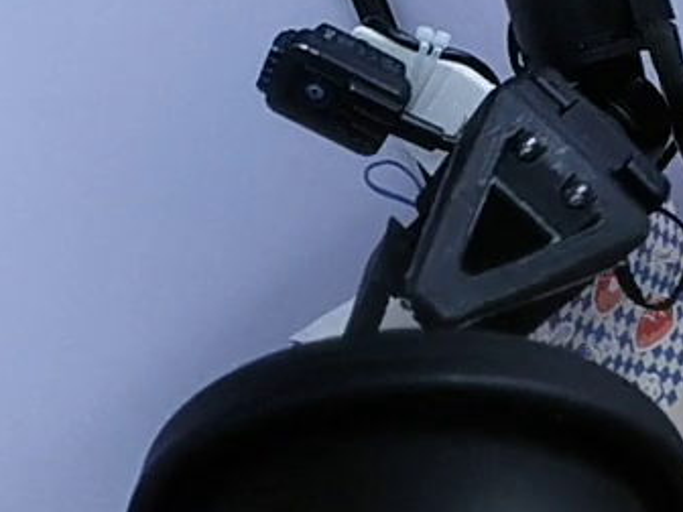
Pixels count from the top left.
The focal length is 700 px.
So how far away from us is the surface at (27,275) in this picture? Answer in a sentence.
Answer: The depth is 560 millimetres.
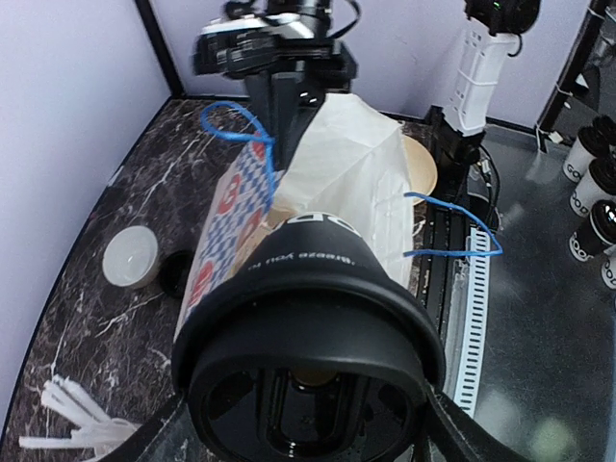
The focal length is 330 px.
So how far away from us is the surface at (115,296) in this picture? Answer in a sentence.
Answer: The depth is 558 millimetres.
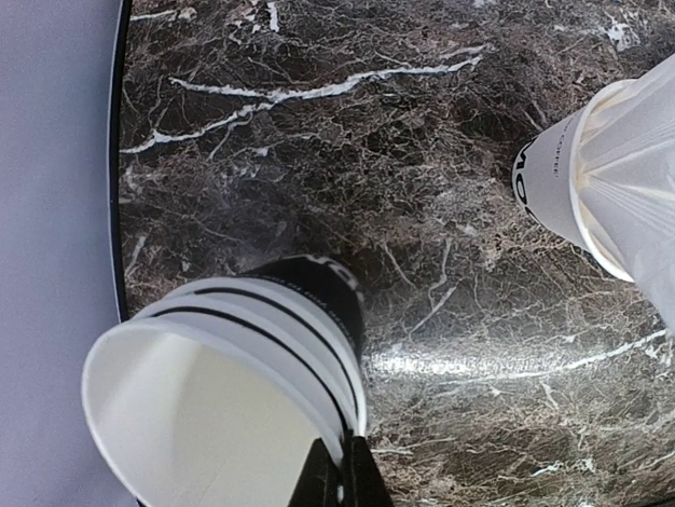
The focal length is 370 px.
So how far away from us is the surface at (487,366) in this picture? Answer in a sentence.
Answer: The depth is 254 millimetres.
